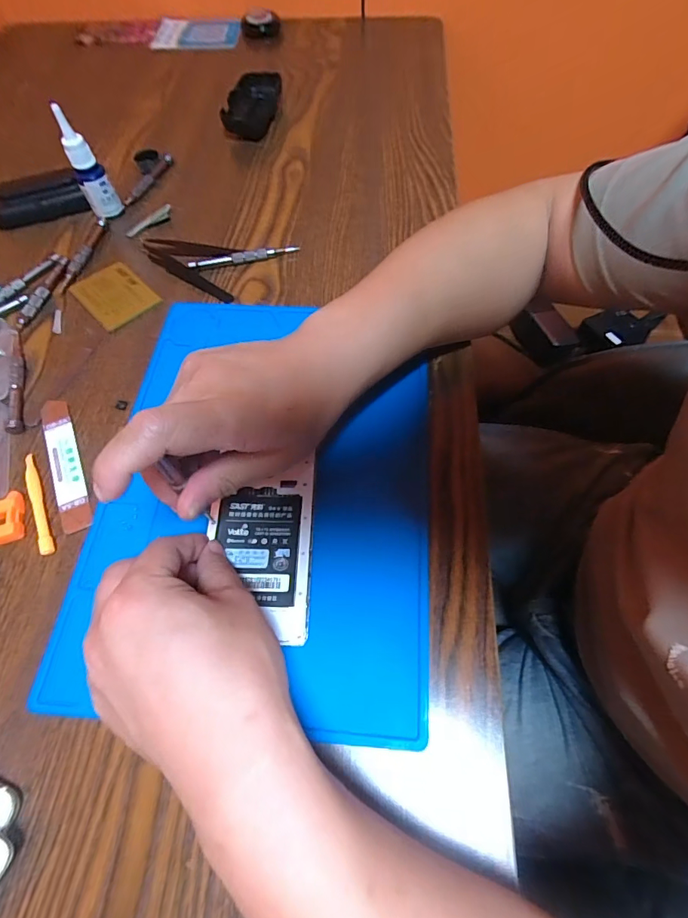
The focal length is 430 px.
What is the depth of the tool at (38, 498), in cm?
30.6
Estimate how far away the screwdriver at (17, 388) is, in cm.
35.4
